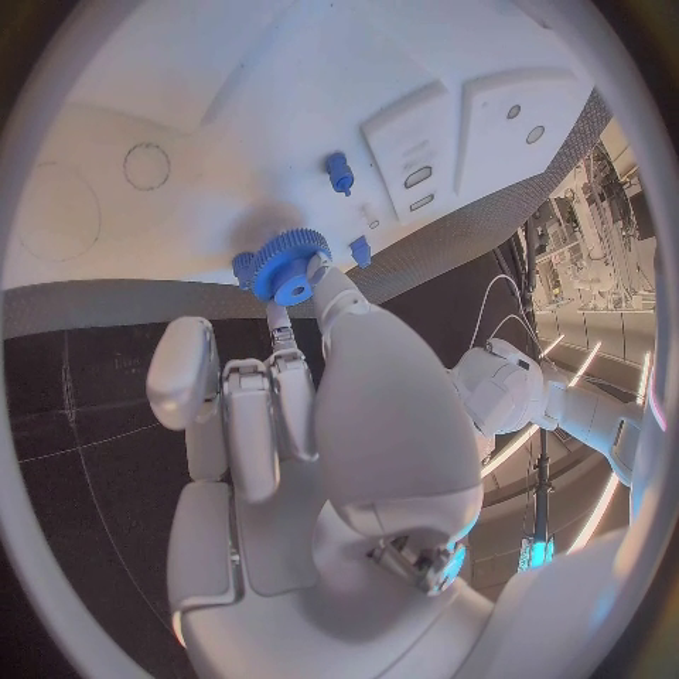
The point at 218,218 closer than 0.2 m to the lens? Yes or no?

Yes

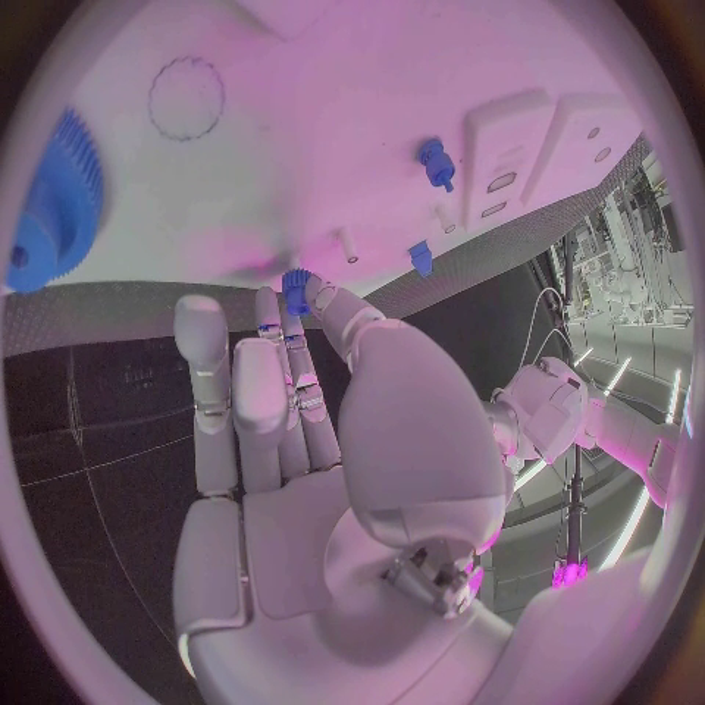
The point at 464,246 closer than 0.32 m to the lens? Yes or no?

Yes

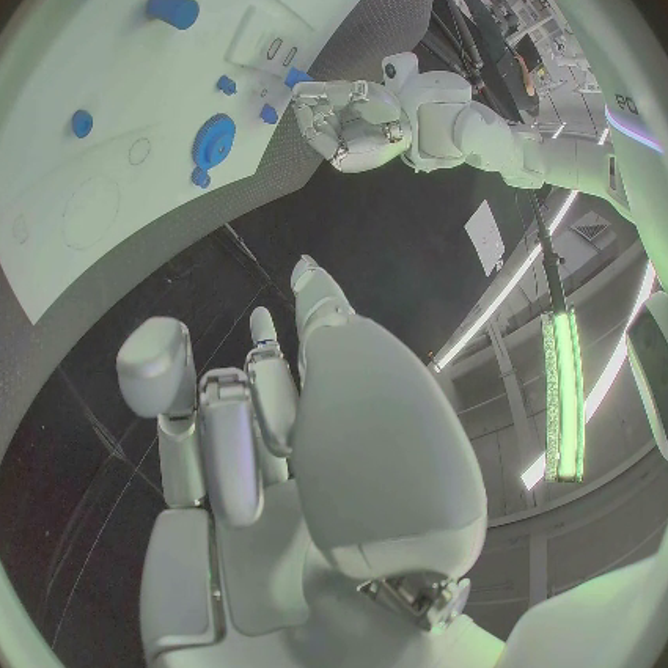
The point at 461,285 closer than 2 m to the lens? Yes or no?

Yes

